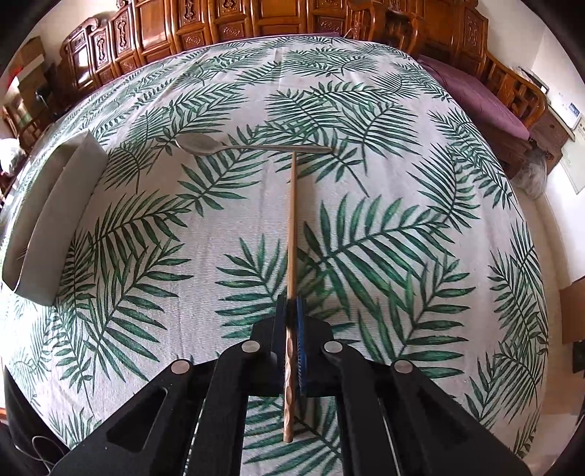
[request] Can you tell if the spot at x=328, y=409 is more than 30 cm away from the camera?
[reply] nope
